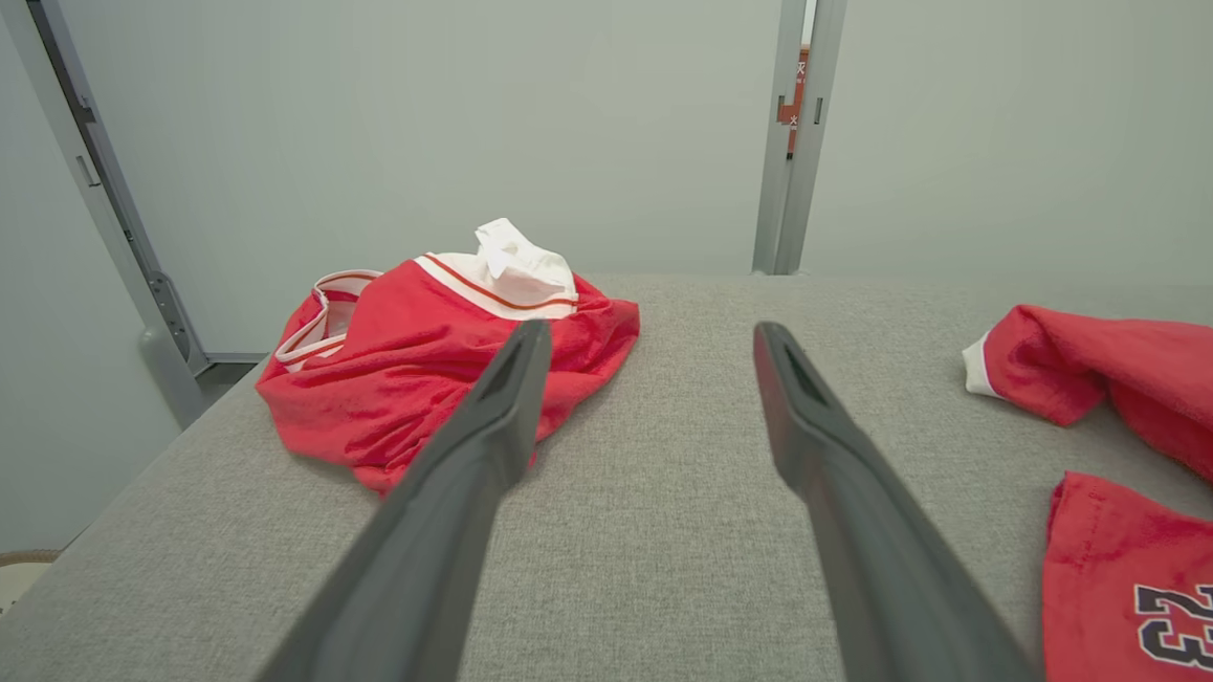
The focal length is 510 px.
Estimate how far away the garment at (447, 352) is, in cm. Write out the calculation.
True size ≈ 20.4 cm
Opposite edges: (272, 413), (607, 298)
Size in pixels = √((607 − 272)² + (413 − 298)²) = 354 px
Depth = focal length × true size ÷ size in pixels = 510 × 20.4 ÷ 354 = 29.4 cm
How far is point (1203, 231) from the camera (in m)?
0.763
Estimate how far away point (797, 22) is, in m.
0.645
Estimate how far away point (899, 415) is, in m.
0.299
